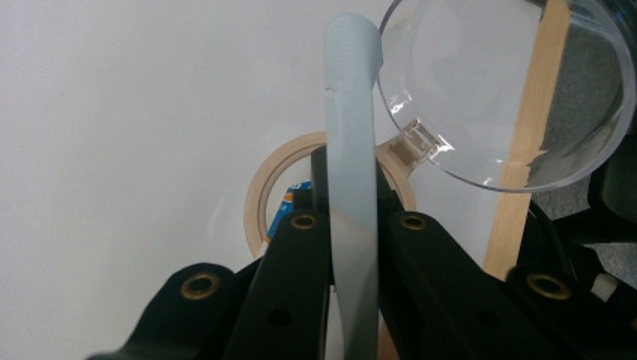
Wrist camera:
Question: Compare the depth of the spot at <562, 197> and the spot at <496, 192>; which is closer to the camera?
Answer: The spot at <496, 192> is the nearer one.

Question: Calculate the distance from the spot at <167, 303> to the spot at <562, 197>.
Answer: The distance is about 122.5cm.

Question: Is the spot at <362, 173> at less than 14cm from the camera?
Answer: Yes

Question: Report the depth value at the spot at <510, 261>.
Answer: Roughly 25.1cm.

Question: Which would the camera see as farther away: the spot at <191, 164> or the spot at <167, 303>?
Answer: The spot at <191, 164> is further away.

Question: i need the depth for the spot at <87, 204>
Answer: I'd estimate 23.1cm.

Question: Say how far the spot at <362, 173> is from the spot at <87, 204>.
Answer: Around 23.3cm, point to point.

